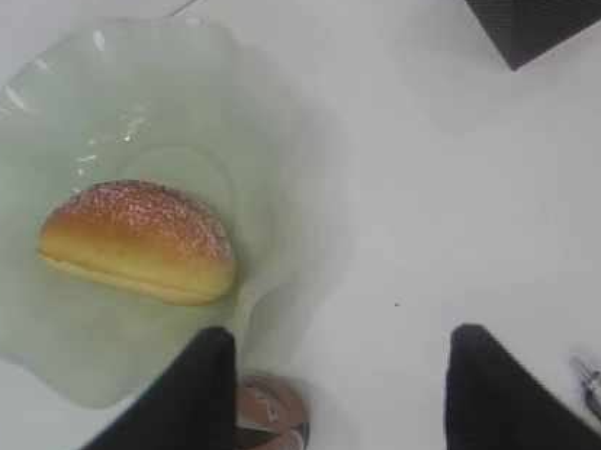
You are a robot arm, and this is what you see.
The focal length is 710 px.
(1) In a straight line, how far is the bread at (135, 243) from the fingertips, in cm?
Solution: 27.6 cm
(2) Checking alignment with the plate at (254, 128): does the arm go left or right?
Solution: Left
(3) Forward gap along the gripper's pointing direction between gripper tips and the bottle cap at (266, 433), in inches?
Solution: 6.5 in
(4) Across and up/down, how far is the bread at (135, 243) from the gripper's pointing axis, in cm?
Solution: 10.4 cm to the left, 8.9 cm down
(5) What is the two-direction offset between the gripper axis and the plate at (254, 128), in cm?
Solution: 4.6 cm to the left, 4.4 cm down
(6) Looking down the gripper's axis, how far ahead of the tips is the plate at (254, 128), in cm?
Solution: 30.3 cm
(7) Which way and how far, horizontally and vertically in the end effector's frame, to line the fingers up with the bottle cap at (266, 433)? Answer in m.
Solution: 0.031 m to the left, 0.149 m down
